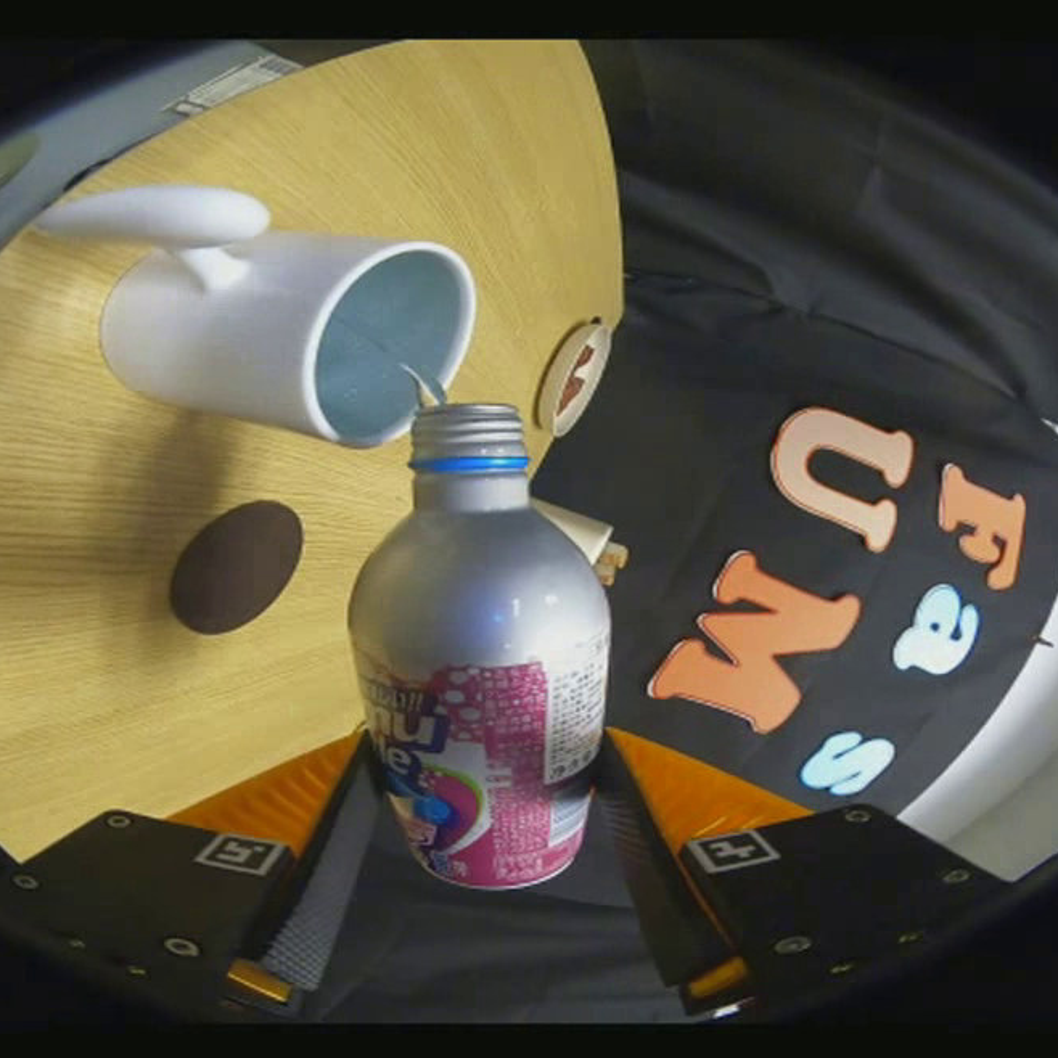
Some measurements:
Input: What's the distance to the silver metal bottle at pixel column 484, row 645 from the camera position, in mm? Roughly is fine.
Output: 107
Input: Planning a pinch grasp: is the silver metal bottle at pixel column 484, row 645 narrower than the 100 millimetres finger gap?
Output: Yep.
Input: Give me the direct distance from the white mug at pixel column 283, row 332 to the dark brown round coaster at pixel column 235, row 566. (Unit: mm) Roughly is fine.
Output: 181
Input: Which one is more distant from the lens: the dark brown round coaster at pixel column 235, row 566 or the round wooden table at pixel column 74, row 629?
Output: dark brown round coaster
